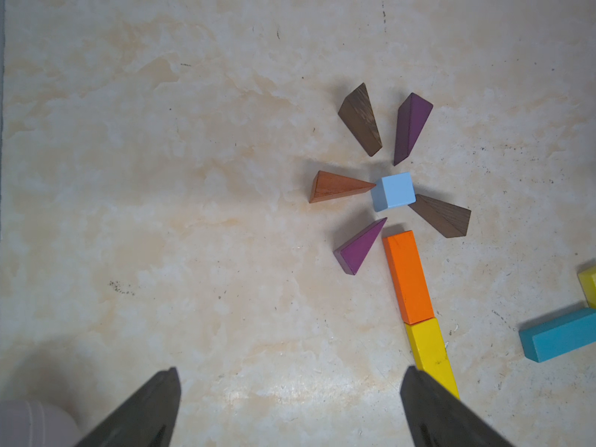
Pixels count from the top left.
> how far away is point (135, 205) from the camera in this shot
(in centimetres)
24.7 cm.
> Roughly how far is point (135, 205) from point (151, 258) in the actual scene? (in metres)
0.054 m.
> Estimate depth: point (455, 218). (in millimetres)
260 mm.
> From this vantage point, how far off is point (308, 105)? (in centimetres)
28.0 cm.
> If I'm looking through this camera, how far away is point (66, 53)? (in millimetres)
251 mm.
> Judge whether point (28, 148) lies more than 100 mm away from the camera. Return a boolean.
True
